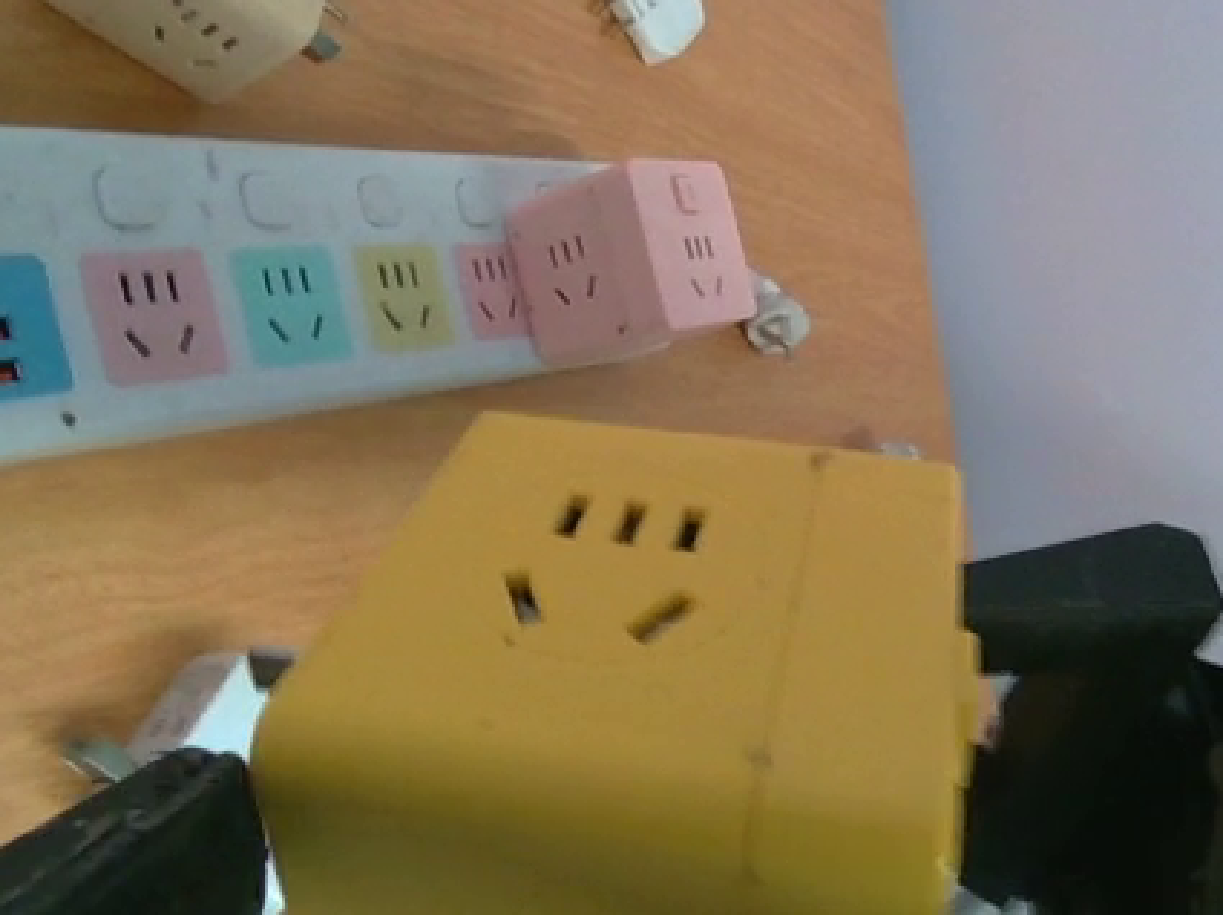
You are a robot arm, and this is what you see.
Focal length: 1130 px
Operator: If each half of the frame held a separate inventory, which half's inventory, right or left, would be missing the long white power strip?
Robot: right
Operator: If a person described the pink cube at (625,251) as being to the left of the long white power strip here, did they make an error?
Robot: yes
